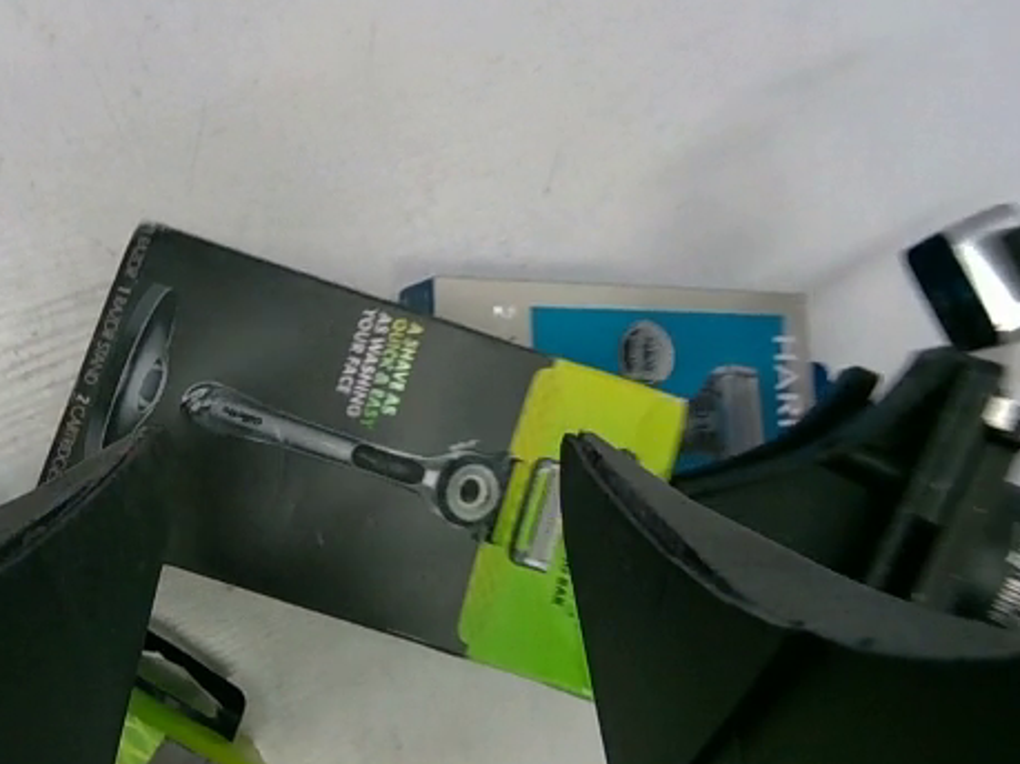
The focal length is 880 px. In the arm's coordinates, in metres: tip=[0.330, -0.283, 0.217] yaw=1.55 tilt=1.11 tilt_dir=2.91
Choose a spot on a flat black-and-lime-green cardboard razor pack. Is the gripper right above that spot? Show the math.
Flat black-and-lime-green cardboard razor pack: pixel (327, 436)
Where the gripper would land: (229, 467)
Gap right in the image ≈ 0.028 m
Gap up in the image ≈ 0.010 m
Image right, in the arm's axes = (cos(yaw), sin(yaw)) = (cos(1.55), sin(1.55)) = (0.021, 1.000)
Image up, in the arm's axes = (-sin(yaw), cos(yaw)) = (-1.000, 0.021)
Move = gap right × image right + gap up × image up = 0.028 × (0.021, 1.000) + 0.010 × (-1.000, 0.021) = (-0.009, 0.028) m
Target = tip + move = (0.330, -0.283) + (-0.009, 0.028) = (0.321, -0.255) m
Distance to move = √((-0.009)² + 0.028²) = 0.029 m
Lined up (within 0.02 m)? 0.029 ≥ 0.02, so no
